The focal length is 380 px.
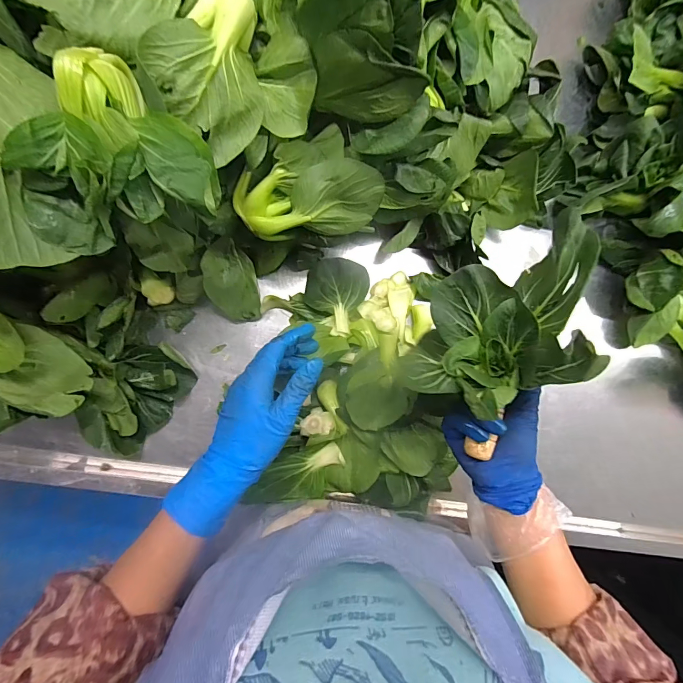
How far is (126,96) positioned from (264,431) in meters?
0.256

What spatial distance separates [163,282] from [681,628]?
1348mm

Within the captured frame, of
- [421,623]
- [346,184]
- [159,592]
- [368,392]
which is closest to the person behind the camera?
[421,623]

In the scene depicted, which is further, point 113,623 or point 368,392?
point 368,392

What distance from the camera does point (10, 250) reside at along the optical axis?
25.7 centimetres

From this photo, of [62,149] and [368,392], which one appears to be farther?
[368,392]

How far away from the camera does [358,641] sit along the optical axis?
211 mm

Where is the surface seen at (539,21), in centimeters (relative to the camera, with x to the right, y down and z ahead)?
(27.3, -44.1, 49.7)

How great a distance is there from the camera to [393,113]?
318mm

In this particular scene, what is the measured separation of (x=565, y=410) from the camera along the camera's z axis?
1.624ft

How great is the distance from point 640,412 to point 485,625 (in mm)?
456

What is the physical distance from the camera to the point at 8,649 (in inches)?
10.14

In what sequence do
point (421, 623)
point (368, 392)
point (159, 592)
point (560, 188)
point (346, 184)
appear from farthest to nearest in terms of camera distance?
point (560, 188) → point (368, 392) → point (346, 184) → point (159, 592) → point (421, 623)

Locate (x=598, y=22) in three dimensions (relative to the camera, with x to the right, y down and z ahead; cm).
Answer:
(35.4, -44.1, 49.8)

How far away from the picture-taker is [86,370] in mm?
374

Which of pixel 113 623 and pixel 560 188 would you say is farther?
pixel 560 188

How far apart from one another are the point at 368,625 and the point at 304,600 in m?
0.040

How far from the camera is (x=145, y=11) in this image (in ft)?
0.810

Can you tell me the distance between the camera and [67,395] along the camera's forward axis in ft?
1.230

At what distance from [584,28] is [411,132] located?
1.374 ft

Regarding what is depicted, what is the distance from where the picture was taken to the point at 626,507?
1.686 feet

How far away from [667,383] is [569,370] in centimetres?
40.3

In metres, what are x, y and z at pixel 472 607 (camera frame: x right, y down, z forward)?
(0.081, 0.163, 0.242)
